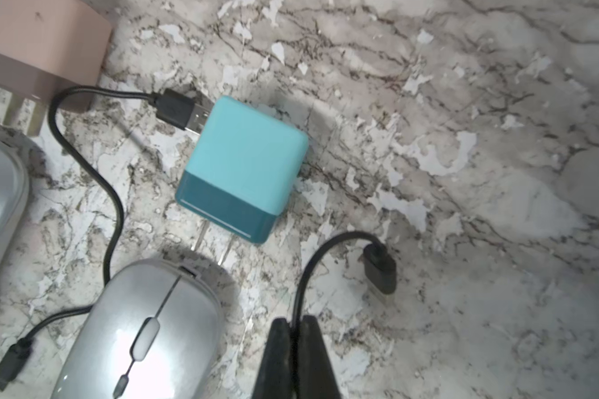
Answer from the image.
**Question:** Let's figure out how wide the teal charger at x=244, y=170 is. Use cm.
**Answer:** 4.1

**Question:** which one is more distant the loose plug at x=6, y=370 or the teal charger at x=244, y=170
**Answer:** loose plug

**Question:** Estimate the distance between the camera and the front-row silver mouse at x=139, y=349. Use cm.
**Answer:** 12.1

